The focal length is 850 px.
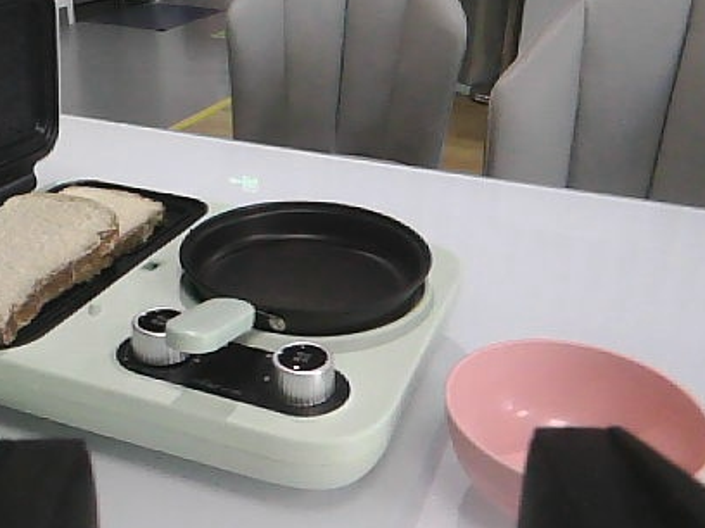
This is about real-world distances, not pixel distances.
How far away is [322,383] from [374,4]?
1.468 m

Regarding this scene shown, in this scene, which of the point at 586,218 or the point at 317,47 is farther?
the point at 317,47

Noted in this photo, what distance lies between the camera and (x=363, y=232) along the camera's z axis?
1.992 ft

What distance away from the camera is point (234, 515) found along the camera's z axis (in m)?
0.440

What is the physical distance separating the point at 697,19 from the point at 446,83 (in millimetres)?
532

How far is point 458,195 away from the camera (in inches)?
34.26

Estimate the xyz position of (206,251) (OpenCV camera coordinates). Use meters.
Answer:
(-0.099, -0.009, 0.573)

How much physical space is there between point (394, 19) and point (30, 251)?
1364 millimetres

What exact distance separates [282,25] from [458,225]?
1090 mm

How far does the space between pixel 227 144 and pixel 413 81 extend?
33.23 inches

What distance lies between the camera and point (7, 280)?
1.594 feet

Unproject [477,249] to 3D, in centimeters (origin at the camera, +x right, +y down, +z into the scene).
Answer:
(10.9, -1.3, 75.4)

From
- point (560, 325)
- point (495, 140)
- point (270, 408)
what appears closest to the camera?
point (270, 408)

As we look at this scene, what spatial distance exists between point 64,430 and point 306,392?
159 mm

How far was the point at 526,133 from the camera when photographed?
127.2 cm

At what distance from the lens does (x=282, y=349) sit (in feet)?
1.447

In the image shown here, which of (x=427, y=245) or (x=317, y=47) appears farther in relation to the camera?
(x=317, y=47)

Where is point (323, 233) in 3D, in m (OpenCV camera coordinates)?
(-0.021, -0.022, 0.616)

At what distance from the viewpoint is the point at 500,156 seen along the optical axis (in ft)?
4.161

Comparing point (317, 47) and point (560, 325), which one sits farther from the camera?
point (317, 47)

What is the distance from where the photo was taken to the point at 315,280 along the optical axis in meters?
0.563

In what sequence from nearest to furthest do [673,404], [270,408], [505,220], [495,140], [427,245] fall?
[270,408] → [673,404] → [427,245] → [505,220] → [495,140]

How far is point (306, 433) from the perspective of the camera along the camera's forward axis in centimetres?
41.1
